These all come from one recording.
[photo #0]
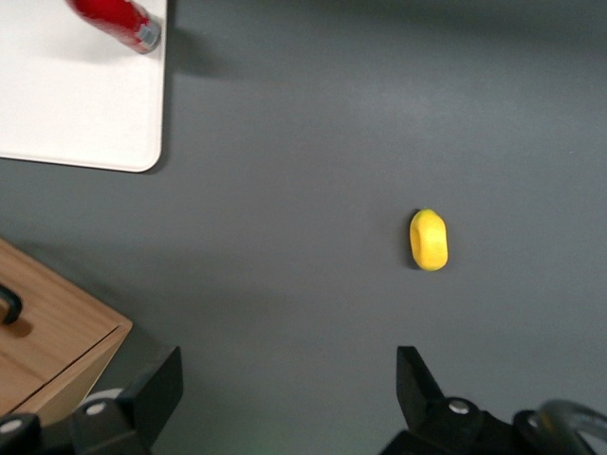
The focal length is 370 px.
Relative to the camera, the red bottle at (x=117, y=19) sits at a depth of 388 mm.
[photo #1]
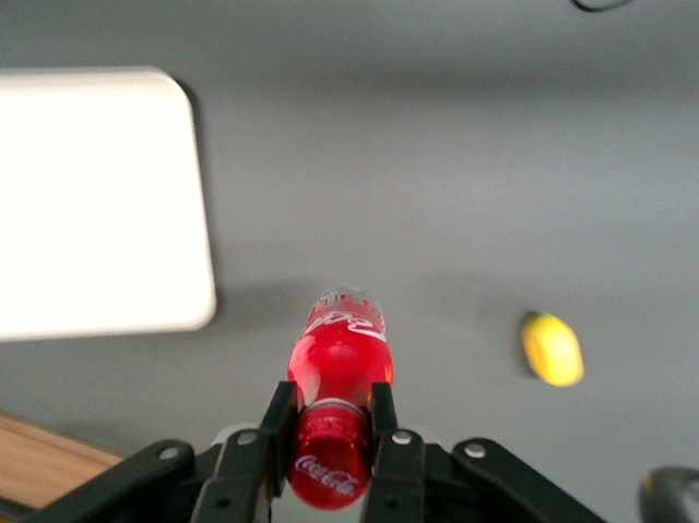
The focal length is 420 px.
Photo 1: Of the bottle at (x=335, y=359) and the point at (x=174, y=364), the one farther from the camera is the point at (x=174, y=364).
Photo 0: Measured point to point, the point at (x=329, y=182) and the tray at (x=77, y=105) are 357 mm apart.
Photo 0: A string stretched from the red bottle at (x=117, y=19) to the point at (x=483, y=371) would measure 680 mm.
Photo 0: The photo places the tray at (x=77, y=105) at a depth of 489 mm.
